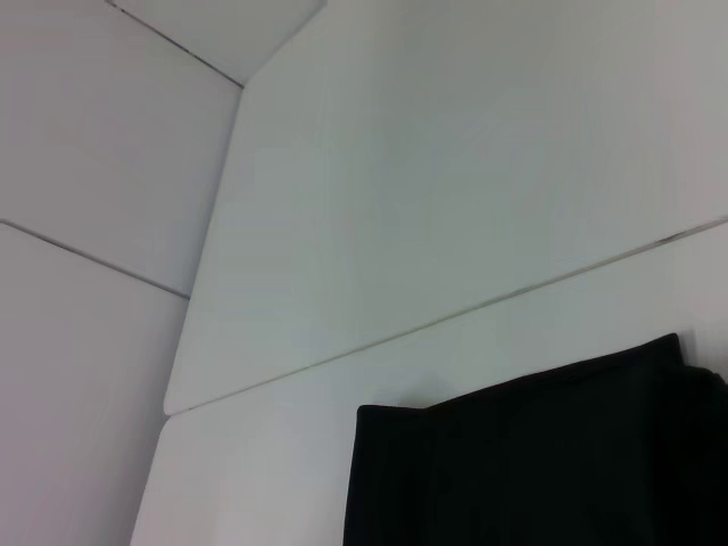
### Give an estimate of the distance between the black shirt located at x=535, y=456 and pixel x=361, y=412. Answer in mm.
172 mm

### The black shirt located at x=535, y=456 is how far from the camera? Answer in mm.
415 mm

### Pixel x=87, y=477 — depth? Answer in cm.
83.3 cm

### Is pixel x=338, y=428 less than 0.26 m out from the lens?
Nope

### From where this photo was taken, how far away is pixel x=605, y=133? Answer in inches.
18.9 in

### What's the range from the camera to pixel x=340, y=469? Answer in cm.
56.1 cm

